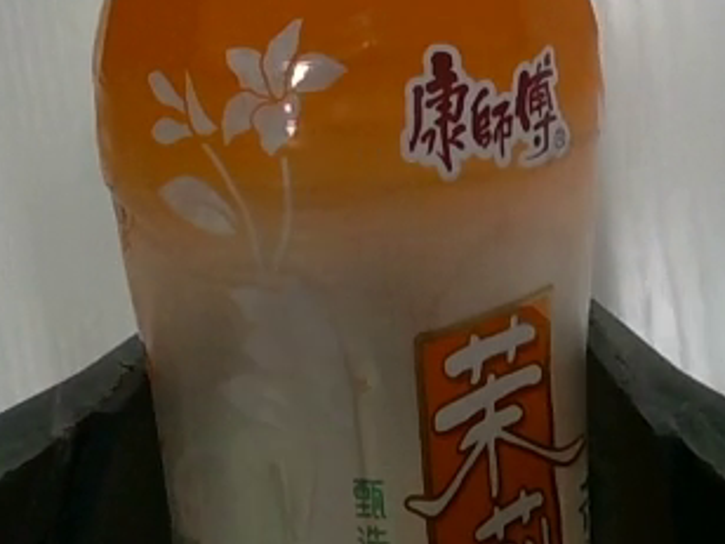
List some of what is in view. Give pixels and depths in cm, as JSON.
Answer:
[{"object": "orange label", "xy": [361, 328], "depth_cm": 9.7}]

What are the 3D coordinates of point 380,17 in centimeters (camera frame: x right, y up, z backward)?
(0.2, 2.5, -9.0)

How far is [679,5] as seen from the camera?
14.7cm

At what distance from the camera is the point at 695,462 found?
0.080 meters

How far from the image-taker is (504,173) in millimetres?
97

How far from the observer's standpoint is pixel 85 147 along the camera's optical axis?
16.5 centimetres

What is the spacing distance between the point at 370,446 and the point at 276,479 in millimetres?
11

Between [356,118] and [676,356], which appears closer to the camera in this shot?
[356,118]

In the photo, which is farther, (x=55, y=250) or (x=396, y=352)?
(x=55, y=250)

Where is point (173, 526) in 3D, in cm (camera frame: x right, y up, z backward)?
(-2.2, -3.0, -11.5)

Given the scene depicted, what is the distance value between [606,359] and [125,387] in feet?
0.182

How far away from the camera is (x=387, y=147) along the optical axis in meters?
0.092

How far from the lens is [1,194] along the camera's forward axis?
169 mm

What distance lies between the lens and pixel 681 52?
14.9 centimetres

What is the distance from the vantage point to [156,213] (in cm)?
10.0

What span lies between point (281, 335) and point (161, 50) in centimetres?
3.2
